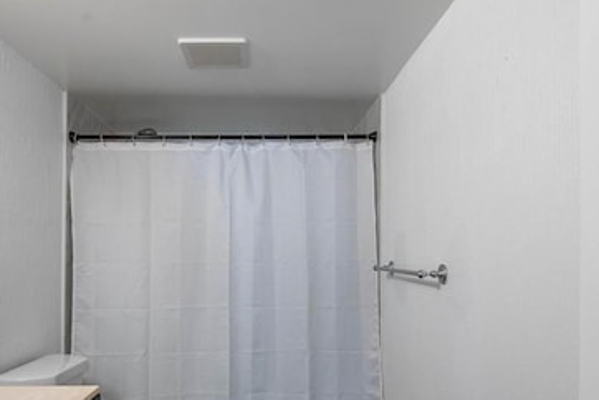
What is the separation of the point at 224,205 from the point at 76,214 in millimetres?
752

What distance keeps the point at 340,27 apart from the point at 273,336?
1417 millimetres

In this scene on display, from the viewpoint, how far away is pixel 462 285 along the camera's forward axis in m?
1.45

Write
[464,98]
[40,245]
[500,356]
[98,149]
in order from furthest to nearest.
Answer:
[98,149]
[40,245]
[464,98]
[500,356]

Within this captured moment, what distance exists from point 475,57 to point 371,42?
0.54 m

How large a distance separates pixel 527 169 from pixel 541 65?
22 centimetres

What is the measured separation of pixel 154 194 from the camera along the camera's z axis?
228 cm

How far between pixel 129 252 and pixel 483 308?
1641 millimetres

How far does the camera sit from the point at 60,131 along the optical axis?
2198mm

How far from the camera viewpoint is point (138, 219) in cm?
226

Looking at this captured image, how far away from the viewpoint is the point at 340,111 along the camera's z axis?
2.84 metres

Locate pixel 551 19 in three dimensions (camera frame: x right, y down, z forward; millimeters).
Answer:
(515, -369, 1093)

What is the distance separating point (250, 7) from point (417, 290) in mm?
1191

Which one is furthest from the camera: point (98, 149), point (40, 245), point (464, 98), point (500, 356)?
point (98, 149)

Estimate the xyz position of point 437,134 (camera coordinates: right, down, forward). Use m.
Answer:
(0.46, -0.21, 1.70)

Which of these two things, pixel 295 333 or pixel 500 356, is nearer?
pixel 500 356

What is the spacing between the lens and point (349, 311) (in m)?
2.33

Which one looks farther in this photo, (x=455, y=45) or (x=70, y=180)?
(x=70, y=180)

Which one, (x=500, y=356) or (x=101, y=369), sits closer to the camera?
(x=500, y=356)

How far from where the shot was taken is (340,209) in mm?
2399

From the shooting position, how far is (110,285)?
2175mm

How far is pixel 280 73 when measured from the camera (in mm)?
2171

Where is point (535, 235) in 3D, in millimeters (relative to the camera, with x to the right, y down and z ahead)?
(511, 87, 1093)
